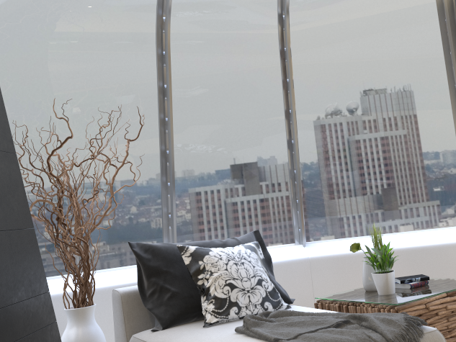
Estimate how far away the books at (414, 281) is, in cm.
474.9
